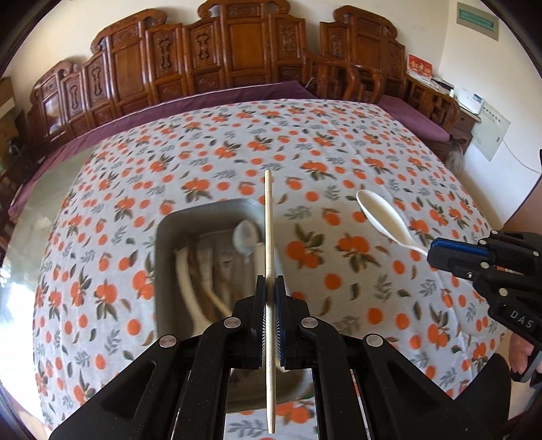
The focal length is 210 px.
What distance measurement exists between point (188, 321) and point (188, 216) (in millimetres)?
120

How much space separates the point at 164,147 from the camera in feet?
1.320

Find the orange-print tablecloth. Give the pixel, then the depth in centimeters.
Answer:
(339, 162), 36.4 centimeters

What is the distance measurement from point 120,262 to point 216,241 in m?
0.150

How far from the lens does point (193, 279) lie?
0.210m

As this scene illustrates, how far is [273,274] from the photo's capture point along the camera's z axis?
0.395 feet

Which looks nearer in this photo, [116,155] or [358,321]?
[358,321]

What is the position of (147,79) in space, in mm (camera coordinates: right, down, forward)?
(-706, -869, 800)

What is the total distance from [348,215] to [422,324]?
0.190m

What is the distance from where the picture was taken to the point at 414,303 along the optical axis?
210 mm

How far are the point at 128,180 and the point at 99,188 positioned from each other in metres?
0.088

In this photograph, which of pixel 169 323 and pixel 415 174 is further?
pixel 415 174

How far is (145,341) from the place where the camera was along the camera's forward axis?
0.183m

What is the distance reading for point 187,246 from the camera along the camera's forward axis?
0.822 ft

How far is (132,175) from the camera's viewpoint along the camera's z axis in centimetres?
34.9

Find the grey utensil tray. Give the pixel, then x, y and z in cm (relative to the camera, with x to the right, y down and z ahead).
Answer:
(163, 271), at (-11.5, 4.4, 19.8)

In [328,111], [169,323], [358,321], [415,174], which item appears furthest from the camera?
[328,111]

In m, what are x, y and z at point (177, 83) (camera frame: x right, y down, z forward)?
(-0.532, -0.834, 0.881)

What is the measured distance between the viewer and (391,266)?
0.242 m
